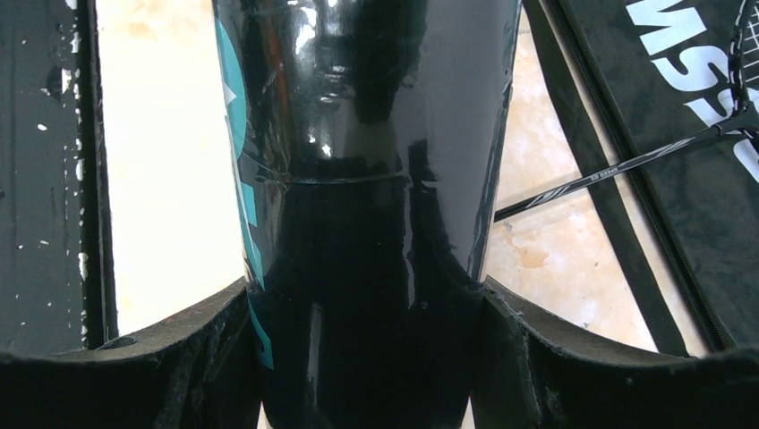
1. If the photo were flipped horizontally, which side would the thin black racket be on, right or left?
left
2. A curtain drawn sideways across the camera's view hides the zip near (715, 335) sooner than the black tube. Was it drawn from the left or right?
right
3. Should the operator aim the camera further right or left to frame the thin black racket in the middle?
right
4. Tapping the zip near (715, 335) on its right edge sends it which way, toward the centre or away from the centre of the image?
toward the centre
